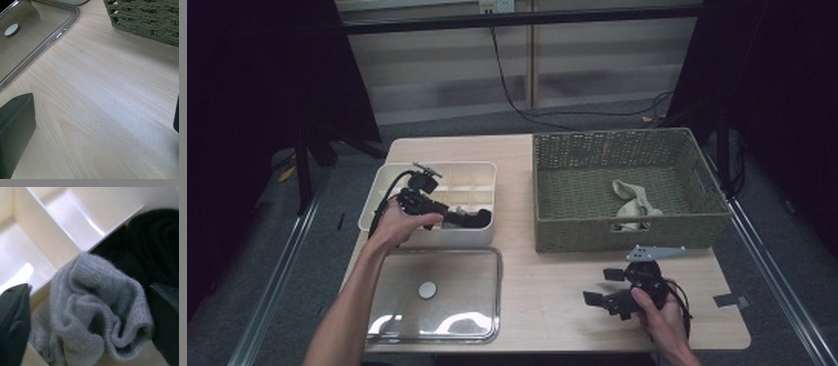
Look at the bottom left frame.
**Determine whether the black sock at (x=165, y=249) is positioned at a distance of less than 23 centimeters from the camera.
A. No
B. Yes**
B

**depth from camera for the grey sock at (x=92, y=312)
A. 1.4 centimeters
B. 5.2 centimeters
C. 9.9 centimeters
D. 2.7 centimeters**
C

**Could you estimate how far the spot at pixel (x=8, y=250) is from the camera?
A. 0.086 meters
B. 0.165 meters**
B

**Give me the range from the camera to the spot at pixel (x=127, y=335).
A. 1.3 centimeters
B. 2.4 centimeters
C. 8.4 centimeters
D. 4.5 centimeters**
C

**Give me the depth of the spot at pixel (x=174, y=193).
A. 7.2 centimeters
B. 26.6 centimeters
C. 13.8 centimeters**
C

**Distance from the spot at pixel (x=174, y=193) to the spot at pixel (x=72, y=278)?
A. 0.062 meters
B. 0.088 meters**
B

